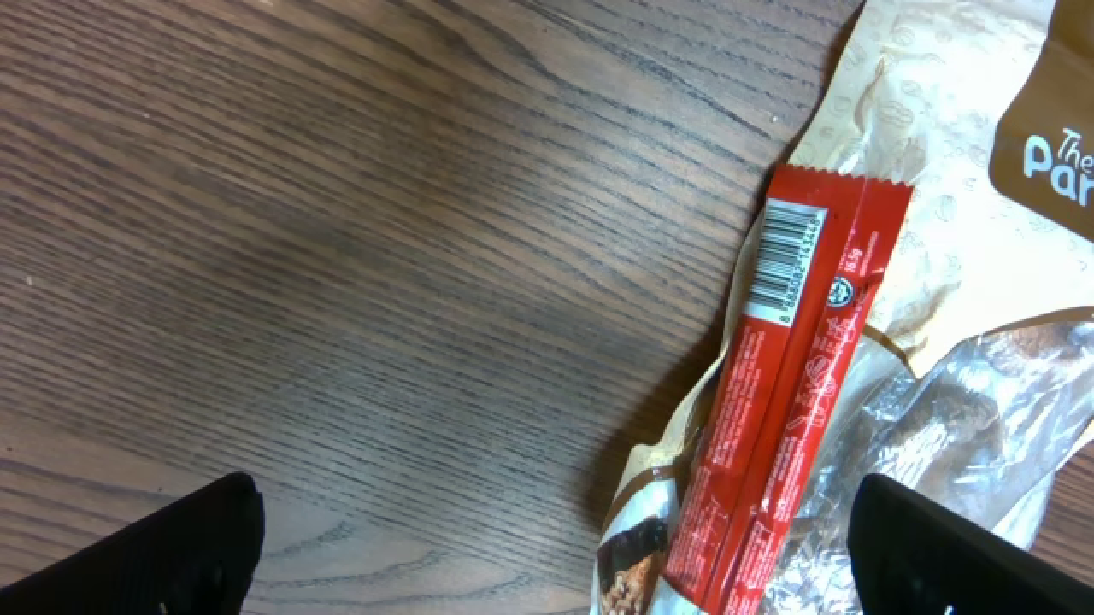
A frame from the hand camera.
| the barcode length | 3.3cm |
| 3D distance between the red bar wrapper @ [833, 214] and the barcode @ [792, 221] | 1.0cm |
